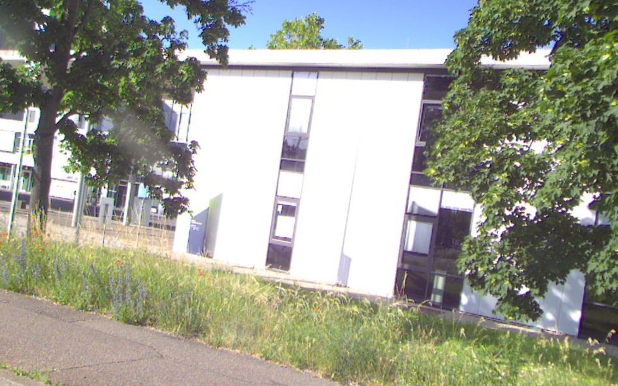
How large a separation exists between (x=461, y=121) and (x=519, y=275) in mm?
2394

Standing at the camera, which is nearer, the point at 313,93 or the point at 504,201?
the point at 504,201

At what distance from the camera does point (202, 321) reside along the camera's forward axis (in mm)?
7674

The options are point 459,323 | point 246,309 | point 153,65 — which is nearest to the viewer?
point 246,309

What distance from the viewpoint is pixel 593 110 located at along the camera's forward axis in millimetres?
5295

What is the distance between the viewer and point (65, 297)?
27.5 ft

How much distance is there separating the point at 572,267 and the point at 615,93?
4.32 metres

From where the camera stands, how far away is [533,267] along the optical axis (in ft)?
29.4

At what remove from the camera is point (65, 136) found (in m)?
14.5

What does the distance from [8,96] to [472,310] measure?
49.0ft

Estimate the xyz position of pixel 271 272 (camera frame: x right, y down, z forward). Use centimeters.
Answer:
(-147, 296, 2434)

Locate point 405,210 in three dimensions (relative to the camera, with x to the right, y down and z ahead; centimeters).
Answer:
(332, 60, 2224)

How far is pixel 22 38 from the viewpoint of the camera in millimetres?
13430

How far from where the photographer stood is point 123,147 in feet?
59.3

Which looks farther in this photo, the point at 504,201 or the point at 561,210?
the point at 561,210

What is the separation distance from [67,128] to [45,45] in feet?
6.21

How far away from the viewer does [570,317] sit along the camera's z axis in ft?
63.4

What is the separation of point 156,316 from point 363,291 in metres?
15.5

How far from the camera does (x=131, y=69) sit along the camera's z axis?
1272cm

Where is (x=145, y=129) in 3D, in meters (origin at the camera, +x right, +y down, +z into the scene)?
(-4.48, -1.66, 17.35)

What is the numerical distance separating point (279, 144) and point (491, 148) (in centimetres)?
1631

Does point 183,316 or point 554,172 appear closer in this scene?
point 183,316

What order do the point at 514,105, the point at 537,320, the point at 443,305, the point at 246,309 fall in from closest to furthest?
1. the point at 246,309
2. the point at 537,320
3. the point at 514,105
4. the point at 443,305
